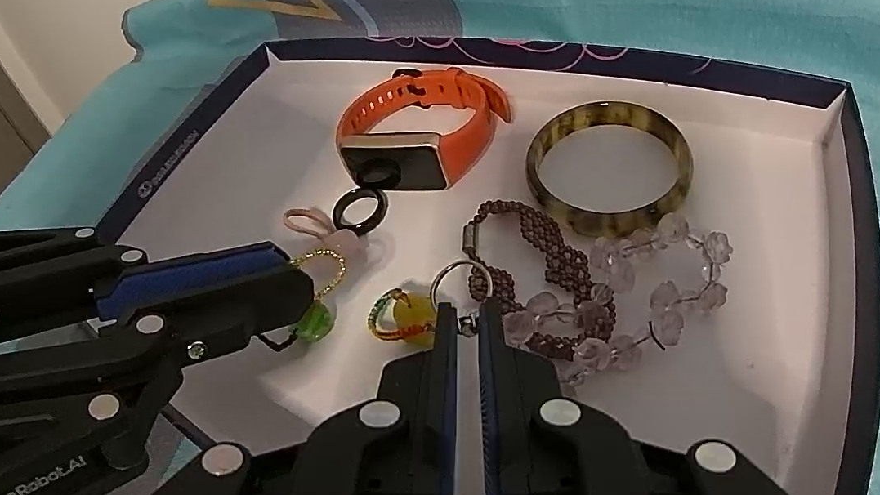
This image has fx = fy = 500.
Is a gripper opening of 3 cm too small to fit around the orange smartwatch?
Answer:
yes
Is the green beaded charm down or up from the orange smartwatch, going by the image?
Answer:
down
